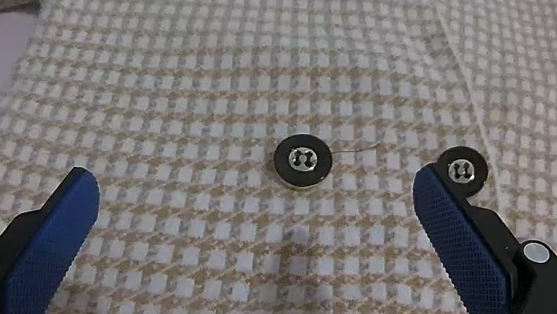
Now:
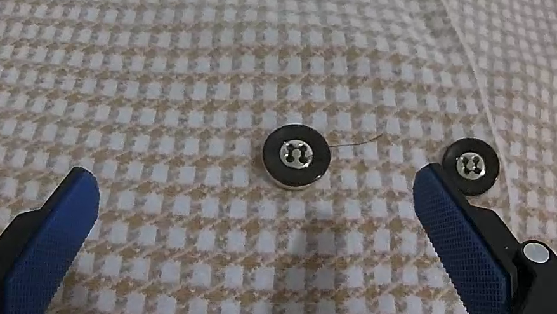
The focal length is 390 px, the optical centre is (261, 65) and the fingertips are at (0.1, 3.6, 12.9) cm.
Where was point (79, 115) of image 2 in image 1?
[116, 125]
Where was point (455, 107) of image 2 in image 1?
[449, 120]
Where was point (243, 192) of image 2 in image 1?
[255, 191]
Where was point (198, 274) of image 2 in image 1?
[214, 259]
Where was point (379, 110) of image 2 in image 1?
[378, 123]
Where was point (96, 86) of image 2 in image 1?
[130, 101]
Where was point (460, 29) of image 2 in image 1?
[458, 49]
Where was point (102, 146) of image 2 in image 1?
[135, 152]
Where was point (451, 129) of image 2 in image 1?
[445, 140]
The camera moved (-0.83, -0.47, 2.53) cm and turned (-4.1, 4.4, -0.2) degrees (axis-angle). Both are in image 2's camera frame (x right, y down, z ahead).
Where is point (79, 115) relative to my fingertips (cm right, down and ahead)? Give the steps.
Match in image 1: (116, 125)
Lens distortion: significant, but it mostly cancels in the depth
Without the rotation = (116, 125) rotated by (4.1, -4.4, 0.2) degrees = (82, 98)
Parallax in y = 98 - 115 = -17 px
Pixels from centre = 98 - 65 = 33 px
Depth = (focal length · move down - pixels from centre · move ahead) / parallax = (390 · (-0.47) - 33 · 2.53) / (-17) = (-183.3 - 83.49) / (-17) = -266.79 / (-17) = 15.7 cm
Right of the camera ≈ -8.0 cm
Down from the camera ≈ 2.2 cm
From the fingertips = (right, down, depth) - fingertips = (-8.0, 2.2, 15.7) - (0.1, 3.6, 12.9) = (-8.1, -1.4, 2.8) cm
Between the fingers? no
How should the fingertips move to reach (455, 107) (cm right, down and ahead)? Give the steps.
Match in image 1: (449, 120)
Lens distortion: significant, but it mostly cancels in the depth
Without the rotation = (449, 120) rotated by (4.1, -4.4, 0.2) degrees = (412, 91)
Parallax in x = 412 - 455 = -43 px
Pixels from centre = 412 - 261 = 151 px
Depth = (focal length · move right - pixels from centre · move ahead) / parallax = (390 · (-0.83) - 151 · 2.53) / (-43) = (-323.7 - 382.03) / (-43) = -705.73 / (-43) = 16.4 cm
Right of the camera ≈ 9.0 cm
Down from the camera ≈ 1.9 cm
From the fingertips = (right, down, depth) - fingertips = (9.0, 1.9, 16.4) - (0.1, 3.6, 12.9) = (8.9, -1.7, 3.5) cm
Between the fingers? no
